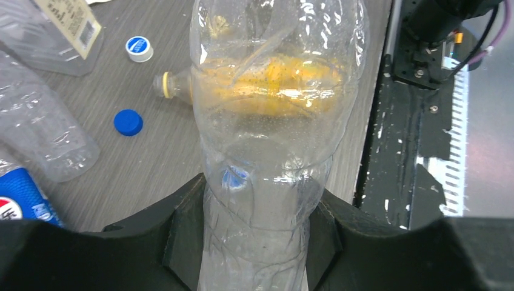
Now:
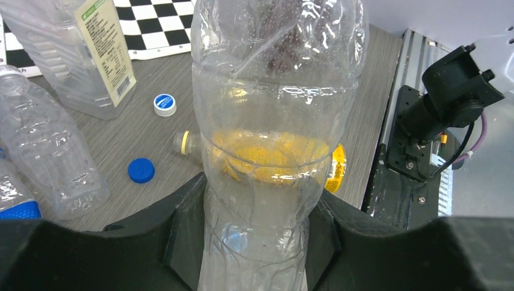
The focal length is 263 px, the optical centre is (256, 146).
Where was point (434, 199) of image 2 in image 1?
[447, 106]
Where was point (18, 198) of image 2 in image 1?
[6, 167]
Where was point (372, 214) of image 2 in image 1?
[380, 132]
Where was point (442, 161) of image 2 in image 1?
[456, 63]
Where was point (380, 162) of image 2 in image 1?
[386, 75]
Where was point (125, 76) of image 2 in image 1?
[84, 20]
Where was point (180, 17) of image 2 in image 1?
out of view
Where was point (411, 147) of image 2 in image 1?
[420, 52]
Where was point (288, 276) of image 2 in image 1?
moved
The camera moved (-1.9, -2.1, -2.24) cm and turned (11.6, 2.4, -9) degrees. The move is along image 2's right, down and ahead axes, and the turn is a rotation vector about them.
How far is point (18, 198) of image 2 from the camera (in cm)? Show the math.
Match in image 1: (6, 167)
Lens distortion: small
Without the rotation = (6, 167) rotated by (-11.6, -2.4, 9) degrees = (-26, 180)
Disparity in x = -26 - 18 = -44 px
Pixels from centre = -26 - 256 = -282 px
Depth = (focal length × move right - pixels from centre × move ahead) / disparity = (263 × (-1.9) - (-282) × (-2.24)) / (-44) = (-499.7 - 631.68) / (-44) = -1131.38 / (-44) = 25.7 cm
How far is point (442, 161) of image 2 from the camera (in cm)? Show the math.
Match in image 1: (456, 63)
Lens distortion: small
Without the rotation = (456, 63) rotated by (-11.6, -2.4, 9) degrees = (439, 149)
Disparity in y = 149 - 161 = -12 px
Pixels from centre = 149 - 146 = 3 px
Depth = (focal length × move down - pixels from centre × move ahead) / disparity = (263 × (-2.1) - 3 × (-2.24)) / (-12) = (-552.3 - (-6.72)) / (-12) = -545.58 / (-12) = 45.5 cm
